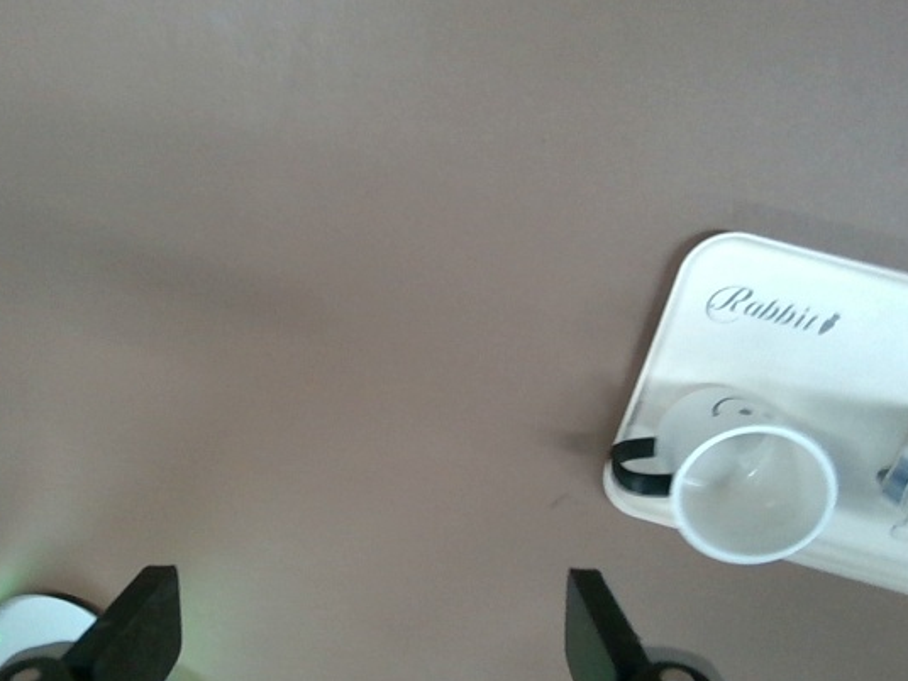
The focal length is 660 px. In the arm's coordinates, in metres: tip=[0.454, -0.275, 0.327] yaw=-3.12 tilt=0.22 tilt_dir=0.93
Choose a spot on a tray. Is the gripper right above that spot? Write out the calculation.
Tray: at (839, 339)
Spot straight below the gripper: (462, 321)
Offset right in the picture ≈ 0.263 m
Offset up in the picture ≈ -0.011 m
Picture right, in the arm's axes = (cos(yaw), sin(yaw)) = (cos(-3.12), sin(-3.12)) = (-1.000, -0.022)
Picture up, in the arm's axes = (-sin(yaw), cos(yaw)) = (0.022, -1.000)
Move = offset right * picture right + offset up * picture up = 0.263 * (-1.000, -0.022) + (-0.011) * (0.022, -1.000) = (-0.263, 0.005) m
Goal = tip + move = (0.454, -0.275) + (-0.263, 0.005) = (0.191, -0.270) m
Distance to move = sqrt((-0.263)^2 + 0.005^2) = 0.263 m
Lined up (within 0.02 m)? 0.263 >= 0.02, so no
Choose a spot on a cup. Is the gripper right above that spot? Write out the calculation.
Cup: at (752, 485)
Spot straight below the gripper: (462, 321)
Offset right in the picture ≈ 0.217 m
Offset up in the picture ≈ -0.123 m
Picture right, in the arm's axes = (cos(yaw), sin(yaw)) = (cos(-3.12), sin(-3.12)) = (-1.000, -0.022)
Picture up, in the arm's axes = (-sin(yaw), cos(yaw)) = (0.022, -1.000)
Move = offset right * picture right + offset up * picture up = 0.217 * (-1.000, -0.022) + (-0.123) * (0.022, -1.000) = (-0.220, 0.118) m
Goal = tip + move = (0.454, -0.275) + (-0.220, 0.118) = (0.234, -0.157) m
Distance to move = sqrt((-0.220)^2 + 0.118^2) = 0.250 m
Lined up (within 0.02 m)? 0.250 >= 0.02, so no
